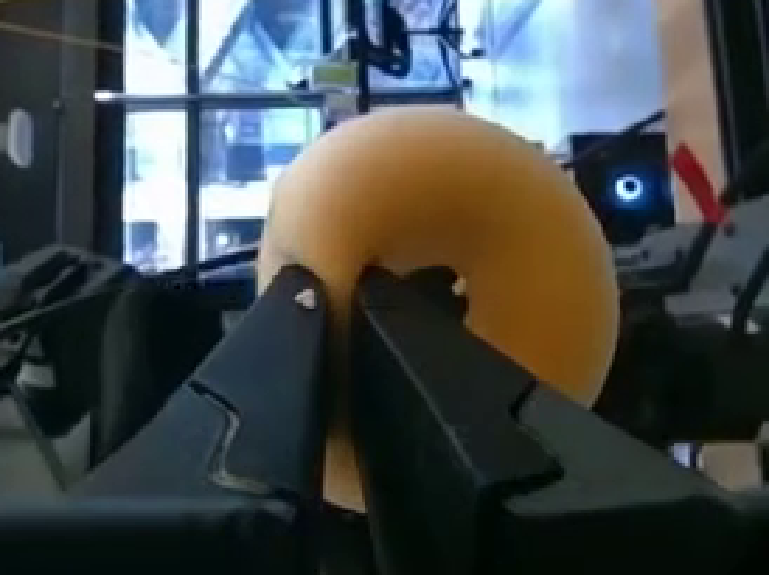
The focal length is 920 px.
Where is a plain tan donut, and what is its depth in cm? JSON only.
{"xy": [422, 189], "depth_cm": 11.1}
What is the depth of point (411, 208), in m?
0.110
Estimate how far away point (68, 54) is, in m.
4.489
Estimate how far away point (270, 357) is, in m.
0.079
